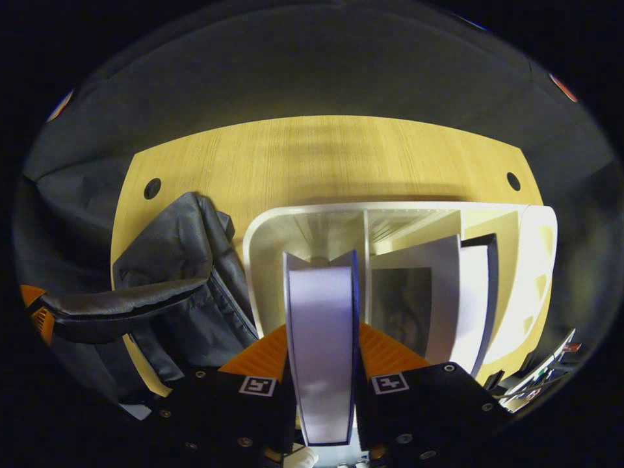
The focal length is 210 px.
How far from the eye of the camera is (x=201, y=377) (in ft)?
0.196

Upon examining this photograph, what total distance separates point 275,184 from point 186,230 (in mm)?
175

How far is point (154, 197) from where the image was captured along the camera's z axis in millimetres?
377

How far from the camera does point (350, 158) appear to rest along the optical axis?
0.347 m

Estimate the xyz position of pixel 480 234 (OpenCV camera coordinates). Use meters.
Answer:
(0.197, 0.000, 0.185)

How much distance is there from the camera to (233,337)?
0.267 meters

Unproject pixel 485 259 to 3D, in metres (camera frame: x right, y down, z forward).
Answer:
(0.089, 0.014, 0.079)

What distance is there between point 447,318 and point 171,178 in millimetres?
529

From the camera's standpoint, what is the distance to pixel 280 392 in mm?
61

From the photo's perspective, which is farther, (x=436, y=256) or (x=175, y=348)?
(x=175, y=348)

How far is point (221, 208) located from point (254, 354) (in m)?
0.315

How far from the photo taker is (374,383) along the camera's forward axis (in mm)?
61

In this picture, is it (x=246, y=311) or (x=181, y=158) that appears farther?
(x=181, y=158)

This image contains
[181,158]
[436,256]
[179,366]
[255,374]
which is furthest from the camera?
[181,158]

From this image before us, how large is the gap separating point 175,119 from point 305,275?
0.488m

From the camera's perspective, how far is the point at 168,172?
15.19 inches

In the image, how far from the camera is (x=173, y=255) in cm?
28.8

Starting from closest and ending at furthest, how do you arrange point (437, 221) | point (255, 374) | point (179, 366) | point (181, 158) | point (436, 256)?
point (255, 374) → point (436, 256) → point (437, 221) → point (179, 366) → point (181, 158)

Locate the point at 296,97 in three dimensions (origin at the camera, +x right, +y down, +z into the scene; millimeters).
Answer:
(-31, -282, 301)

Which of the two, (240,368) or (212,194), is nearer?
(240,368)

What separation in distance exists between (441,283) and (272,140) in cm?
39.3

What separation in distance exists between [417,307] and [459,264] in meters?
0.053

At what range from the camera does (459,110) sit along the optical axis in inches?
10.45
